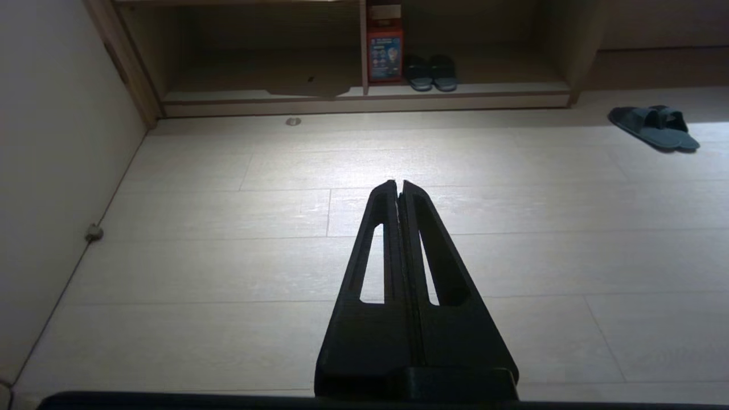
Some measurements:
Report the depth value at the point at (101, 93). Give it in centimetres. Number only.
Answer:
115.2
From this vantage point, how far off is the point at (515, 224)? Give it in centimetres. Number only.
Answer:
102.1
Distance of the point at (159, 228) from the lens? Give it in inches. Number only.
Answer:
41.3
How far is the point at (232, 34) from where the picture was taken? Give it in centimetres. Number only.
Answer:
172.9
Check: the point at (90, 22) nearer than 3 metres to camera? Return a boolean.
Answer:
True
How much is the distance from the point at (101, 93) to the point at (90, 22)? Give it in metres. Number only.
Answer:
0.212
